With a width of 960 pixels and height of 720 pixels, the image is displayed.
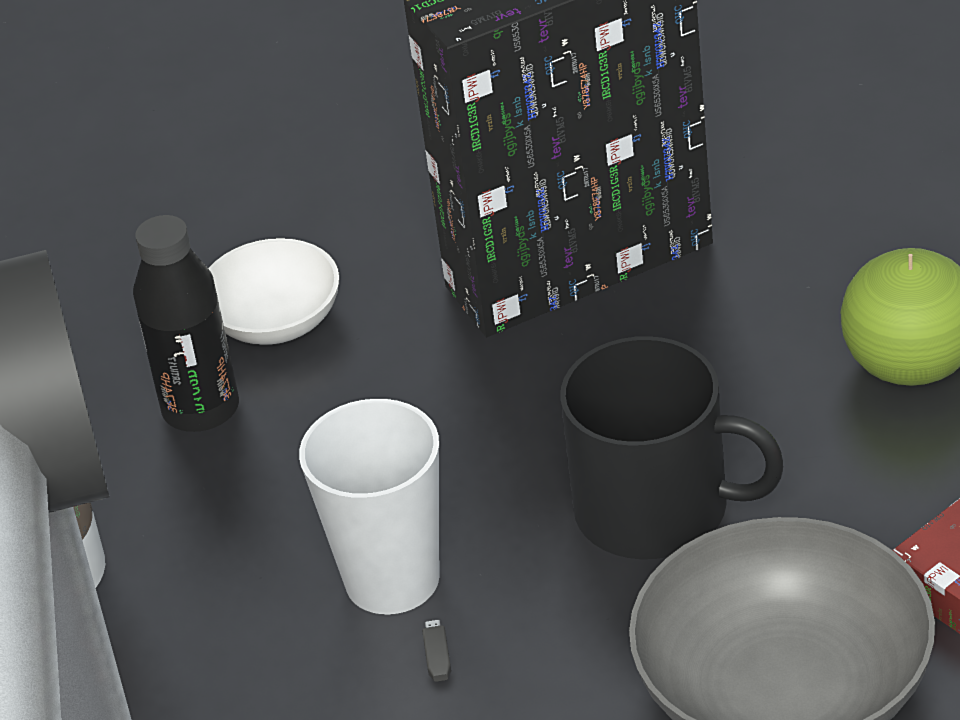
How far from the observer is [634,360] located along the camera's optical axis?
1758 mm

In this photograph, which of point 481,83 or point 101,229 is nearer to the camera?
point 481,83

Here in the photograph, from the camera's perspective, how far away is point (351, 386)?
1877 millimetres

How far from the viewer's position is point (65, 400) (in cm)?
116.6

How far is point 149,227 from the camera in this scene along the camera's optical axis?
5.873 ft

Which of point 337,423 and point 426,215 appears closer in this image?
point 337,423

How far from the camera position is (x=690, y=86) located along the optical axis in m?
1.851

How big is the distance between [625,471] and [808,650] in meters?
0.140

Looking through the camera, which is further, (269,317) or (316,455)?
(269,317)

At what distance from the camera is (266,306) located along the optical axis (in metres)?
1.934

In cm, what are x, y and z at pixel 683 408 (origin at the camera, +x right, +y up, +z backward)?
(11.7, -2.8, -177.3)

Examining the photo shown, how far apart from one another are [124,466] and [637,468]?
0.335m

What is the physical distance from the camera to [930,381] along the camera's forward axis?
1805 mm

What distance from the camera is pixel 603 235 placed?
1.891 m

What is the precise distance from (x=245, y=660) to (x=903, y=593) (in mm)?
366

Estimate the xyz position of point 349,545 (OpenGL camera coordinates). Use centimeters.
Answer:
(-7.2, -10.2, -169.3)

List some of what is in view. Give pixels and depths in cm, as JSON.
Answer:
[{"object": "bottle", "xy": [182, 329], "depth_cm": 180.6}, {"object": "bowl", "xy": [274, 289], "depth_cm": 194.5}]

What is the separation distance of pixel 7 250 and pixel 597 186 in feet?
1.333
